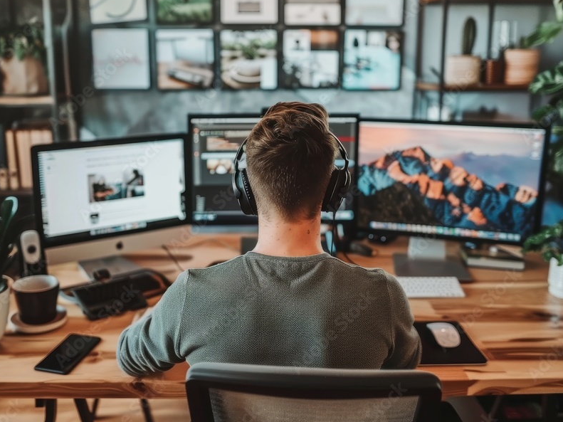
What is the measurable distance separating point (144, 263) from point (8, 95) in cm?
114

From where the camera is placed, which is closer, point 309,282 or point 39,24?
point 309,282

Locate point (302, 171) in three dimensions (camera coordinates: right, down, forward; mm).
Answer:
(39, -73, 1097)

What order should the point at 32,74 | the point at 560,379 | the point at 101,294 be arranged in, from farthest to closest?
the point at 32,74
the point at 101,294
the point at 560,379

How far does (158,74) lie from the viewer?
284cm

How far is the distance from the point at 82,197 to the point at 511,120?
6.82 feet

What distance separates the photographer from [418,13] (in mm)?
2824

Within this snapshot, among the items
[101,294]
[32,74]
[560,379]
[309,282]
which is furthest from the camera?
[32,74]

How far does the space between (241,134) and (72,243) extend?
0.66 meters

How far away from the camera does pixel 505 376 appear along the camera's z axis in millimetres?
1362

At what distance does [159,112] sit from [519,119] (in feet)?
5.73

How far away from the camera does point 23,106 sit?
9.48 ft

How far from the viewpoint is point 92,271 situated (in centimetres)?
198

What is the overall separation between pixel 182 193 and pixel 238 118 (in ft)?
1.05

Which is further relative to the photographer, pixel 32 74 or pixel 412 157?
pixel 32 74

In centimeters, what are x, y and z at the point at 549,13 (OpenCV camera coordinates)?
(125, -93, 281)

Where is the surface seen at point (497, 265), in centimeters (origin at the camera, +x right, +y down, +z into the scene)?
(73, 19, 205)

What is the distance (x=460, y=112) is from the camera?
2919 mm

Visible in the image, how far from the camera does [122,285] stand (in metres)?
1.79

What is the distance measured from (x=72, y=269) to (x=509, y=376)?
4.63ft

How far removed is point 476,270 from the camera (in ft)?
6.67

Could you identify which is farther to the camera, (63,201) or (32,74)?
(32,74)

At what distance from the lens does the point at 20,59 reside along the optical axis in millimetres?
2583
